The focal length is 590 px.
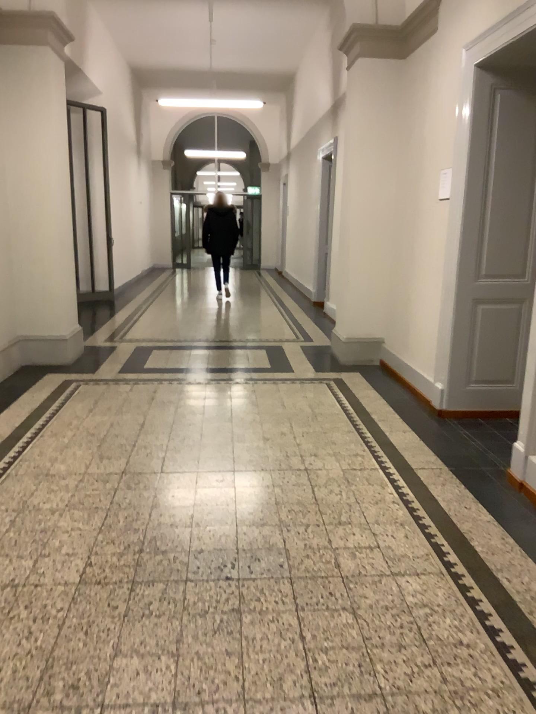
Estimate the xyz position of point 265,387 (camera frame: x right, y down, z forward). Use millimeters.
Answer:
(-14, 314, 4844)

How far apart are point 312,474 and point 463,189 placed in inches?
84.7

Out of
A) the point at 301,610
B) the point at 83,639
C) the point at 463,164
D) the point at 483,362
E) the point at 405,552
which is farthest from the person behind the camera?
the point at 483,362

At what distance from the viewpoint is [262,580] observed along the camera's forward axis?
7.41ft

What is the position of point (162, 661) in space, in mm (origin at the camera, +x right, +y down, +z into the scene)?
(-324, 963, 1833)

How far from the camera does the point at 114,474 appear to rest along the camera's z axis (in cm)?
315

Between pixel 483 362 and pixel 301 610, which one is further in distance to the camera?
pixel 483 362

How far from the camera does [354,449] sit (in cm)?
359

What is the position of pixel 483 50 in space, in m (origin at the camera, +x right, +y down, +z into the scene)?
(1.29, -1.79, 3.56)

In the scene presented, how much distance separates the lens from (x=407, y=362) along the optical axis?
4934 millimetres

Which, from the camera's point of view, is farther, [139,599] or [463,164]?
[463,164]

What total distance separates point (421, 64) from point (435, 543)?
403 centimetres

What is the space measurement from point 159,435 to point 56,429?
0.67 metres

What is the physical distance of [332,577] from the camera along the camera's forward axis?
7.50 feet

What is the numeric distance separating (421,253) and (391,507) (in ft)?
8.25

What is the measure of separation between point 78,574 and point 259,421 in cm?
195

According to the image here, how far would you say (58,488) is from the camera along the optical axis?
2980mm

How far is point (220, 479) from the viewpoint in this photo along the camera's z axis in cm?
313

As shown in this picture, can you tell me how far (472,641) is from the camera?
6.36ft

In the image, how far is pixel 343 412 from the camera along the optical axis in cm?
425

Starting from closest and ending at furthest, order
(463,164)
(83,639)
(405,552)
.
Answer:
1. (83,639)
2. (405,552)
3. (463,164)

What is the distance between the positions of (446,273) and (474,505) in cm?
179
